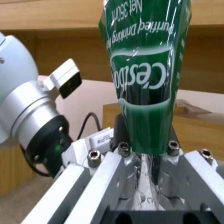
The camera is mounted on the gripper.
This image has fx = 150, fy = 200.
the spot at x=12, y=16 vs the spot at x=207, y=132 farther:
the spot at x=12, y=16
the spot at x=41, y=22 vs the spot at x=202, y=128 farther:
the spot at x=41, y=22
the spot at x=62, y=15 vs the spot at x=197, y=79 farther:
the spot at x=197, y=79
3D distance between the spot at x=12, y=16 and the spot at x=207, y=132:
31in
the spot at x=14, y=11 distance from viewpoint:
24in
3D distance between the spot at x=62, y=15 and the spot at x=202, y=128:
22in
